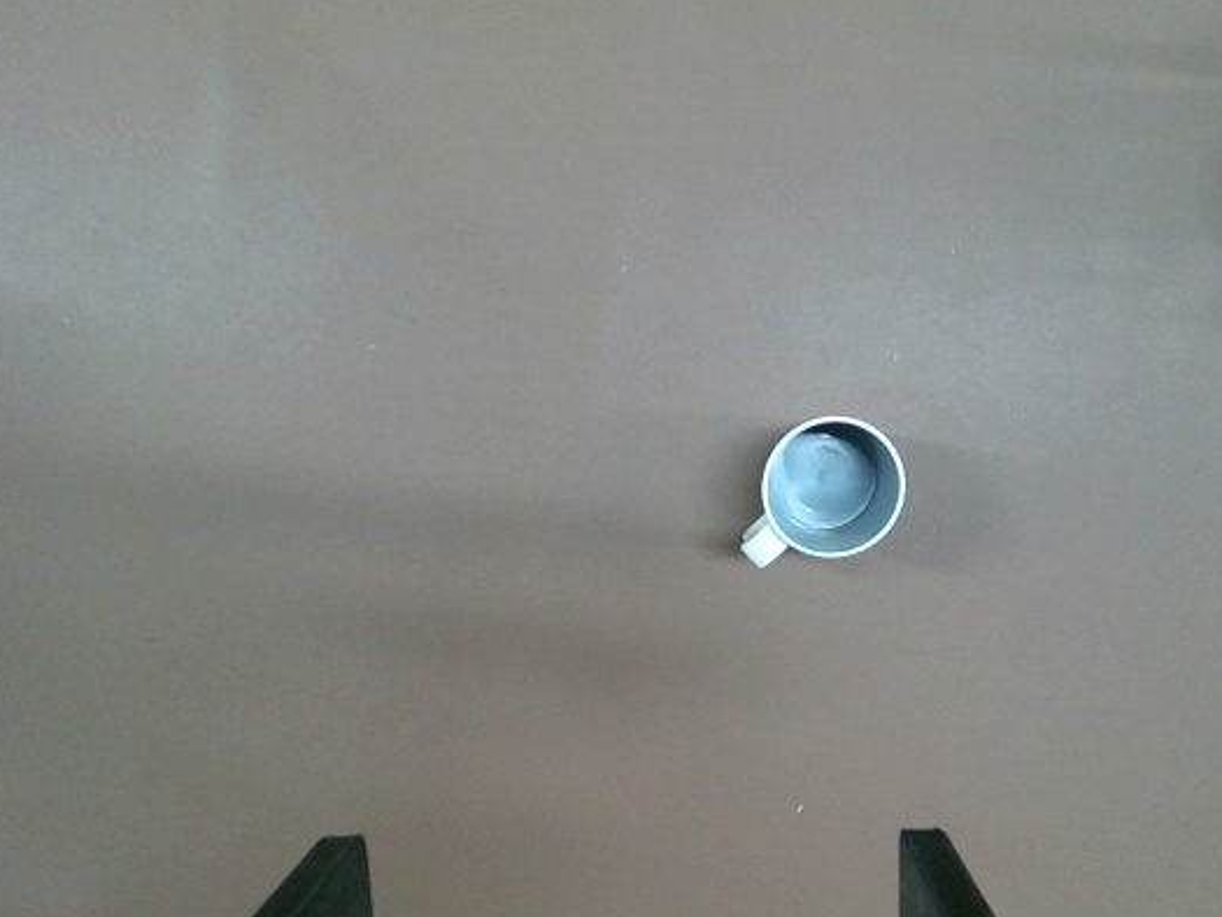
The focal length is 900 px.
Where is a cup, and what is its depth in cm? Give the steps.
Position in the image: (834, 473)
Endpoints: (762, 496), (903, 478)
Apparent span = √((903 − 762)² + (496 − 478)²) = 142 px
Actual span ≈ 9.3 cm
Depth = focal length × actual span / apparent span = 900 × 9.3 / 142 = 58.9 cm
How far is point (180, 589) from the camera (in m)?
0.668
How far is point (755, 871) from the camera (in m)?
0.656
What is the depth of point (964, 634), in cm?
62.3
